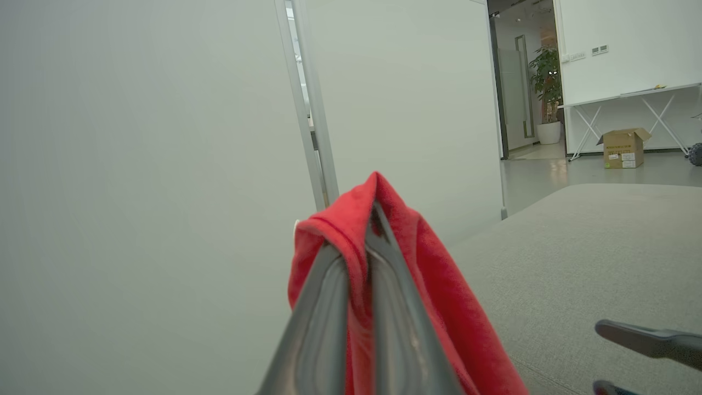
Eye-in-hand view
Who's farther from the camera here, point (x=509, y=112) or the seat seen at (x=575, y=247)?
point (x=509, y=112)
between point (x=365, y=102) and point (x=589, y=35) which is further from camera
point (x=589, y=35)
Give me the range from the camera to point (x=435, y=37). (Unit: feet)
3.4 ft
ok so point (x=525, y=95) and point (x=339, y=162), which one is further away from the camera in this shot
point (x=525, y=95)
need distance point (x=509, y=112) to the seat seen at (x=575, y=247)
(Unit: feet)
14.5 ft
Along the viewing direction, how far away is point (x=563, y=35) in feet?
10.4 ft
